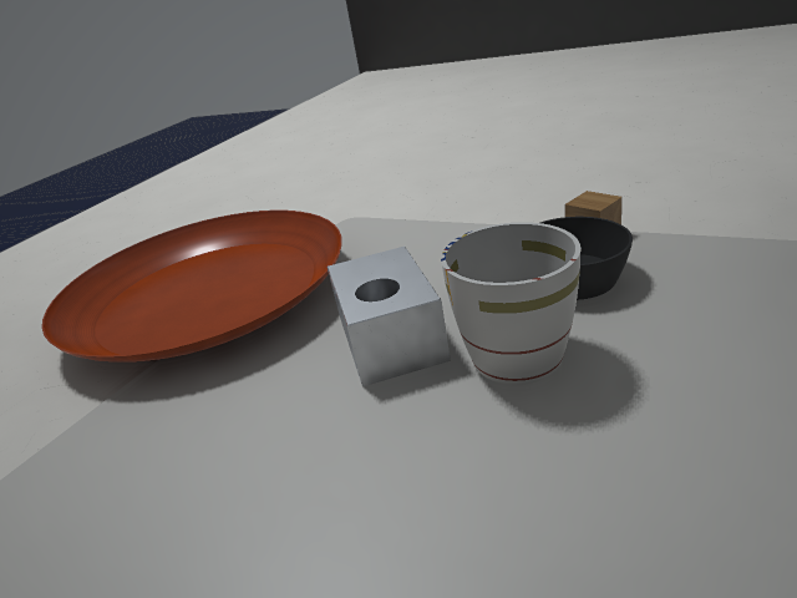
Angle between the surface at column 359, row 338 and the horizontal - 90 deg
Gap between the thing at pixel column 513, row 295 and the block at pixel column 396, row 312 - 4 millimeters
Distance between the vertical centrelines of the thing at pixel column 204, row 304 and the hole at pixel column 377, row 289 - 139 millimeters
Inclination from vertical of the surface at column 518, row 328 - 7 deg
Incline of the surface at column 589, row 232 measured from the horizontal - 76 deg
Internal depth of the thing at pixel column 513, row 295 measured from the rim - 50 millimeters
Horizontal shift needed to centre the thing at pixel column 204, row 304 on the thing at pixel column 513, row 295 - 199 millimeters
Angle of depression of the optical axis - 30 deg
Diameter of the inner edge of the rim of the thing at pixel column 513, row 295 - 51 millimeters
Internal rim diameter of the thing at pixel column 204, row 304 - 175 millimeters
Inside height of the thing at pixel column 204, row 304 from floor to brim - 17 millimeters
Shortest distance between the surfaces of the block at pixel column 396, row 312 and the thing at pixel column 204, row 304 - 11 millimeters
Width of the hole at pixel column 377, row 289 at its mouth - 21 millimeters
